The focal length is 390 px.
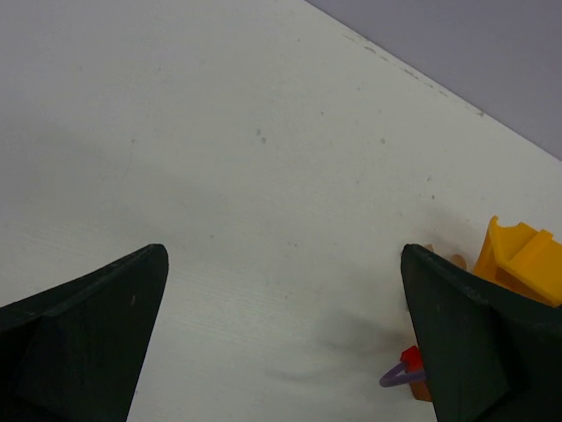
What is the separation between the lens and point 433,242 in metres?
0.52

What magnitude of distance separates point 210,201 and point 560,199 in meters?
0.64

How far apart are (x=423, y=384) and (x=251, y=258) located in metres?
0.23

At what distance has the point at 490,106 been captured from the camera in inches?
24.83

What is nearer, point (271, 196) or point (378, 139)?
point (271, 196)

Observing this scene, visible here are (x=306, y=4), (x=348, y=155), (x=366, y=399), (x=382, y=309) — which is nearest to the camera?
(x=366, y=399)

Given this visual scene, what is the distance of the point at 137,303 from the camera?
116 millimetres

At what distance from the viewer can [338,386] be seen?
413 mm

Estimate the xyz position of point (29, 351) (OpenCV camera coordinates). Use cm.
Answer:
(-4.5, 2.5, 7.2)

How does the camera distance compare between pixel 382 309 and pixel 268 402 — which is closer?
pixel 268 402

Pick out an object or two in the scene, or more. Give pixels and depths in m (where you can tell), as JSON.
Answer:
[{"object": "bin", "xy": [546, 264]}, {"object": "red connector", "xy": [409, 357], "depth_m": 0.382}]

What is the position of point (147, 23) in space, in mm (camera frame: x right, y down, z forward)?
(-148, -209, 439)

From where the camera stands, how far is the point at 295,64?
1.668ft

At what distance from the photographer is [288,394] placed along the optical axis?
38.9 centimetres

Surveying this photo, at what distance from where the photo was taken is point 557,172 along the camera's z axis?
0.69 m

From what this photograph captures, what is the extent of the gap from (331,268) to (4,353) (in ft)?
1.30

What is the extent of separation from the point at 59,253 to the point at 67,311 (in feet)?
0.98

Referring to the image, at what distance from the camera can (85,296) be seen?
9.0cm
